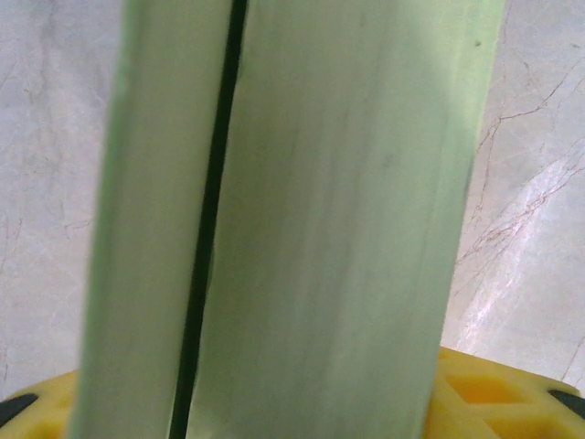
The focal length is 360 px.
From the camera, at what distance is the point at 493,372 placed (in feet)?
0.230

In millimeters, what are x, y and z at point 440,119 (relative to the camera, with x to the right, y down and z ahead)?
(25, -16, 58)

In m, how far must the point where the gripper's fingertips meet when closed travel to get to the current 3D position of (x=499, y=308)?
0.108

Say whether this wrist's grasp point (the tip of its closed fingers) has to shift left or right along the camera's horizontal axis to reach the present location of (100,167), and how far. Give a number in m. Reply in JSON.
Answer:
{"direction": "left", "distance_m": 0.088}

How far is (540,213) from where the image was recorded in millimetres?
149

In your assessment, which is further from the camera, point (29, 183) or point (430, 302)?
point (29, 183)

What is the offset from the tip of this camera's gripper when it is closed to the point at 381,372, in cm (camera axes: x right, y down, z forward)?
(1.5, -1.0, -3.3)

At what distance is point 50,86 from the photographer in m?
0.167

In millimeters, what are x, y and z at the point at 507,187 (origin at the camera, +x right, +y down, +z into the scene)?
(93, -14, 150)

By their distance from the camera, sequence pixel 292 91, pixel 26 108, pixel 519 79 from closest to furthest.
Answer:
pixel 292 91, pixel 519 79, pixel 26 108

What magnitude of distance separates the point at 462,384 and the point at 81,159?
17.5 centimetres

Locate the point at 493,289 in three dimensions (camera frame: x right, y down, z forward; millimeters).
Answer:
(88, 29, 152)

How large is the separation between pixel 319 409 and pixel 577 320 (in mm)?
147

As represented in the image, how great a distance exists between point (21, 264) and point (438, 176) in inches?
7.67

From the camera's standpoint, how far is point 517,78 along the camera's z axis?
147mm

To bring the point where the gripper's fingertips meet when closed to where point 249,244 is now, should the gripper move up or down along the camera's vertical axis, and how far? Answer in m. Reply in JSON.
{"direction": "up", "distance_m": 0.031}

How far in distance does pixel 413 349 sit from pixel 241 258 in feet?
0.109

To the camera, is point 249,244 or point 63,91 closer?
point 249,244

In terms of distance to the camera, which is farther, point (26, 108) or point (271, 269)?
point (26, 108)

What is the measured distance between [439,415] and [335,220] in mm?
38

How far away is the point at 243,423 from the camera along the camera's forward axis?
0.064m

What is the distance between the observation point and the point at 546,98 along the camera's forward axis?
14.6cm

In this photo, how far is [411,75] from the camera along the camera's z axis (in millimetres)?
57

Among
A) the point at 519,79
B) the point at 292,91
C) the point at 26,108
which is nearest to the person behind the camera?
the point at 292,91

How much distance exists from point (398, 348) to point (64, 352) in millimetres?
176

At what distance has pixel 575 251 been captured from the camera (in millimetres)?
148

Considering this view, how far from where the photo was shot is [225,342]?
0.209 ft
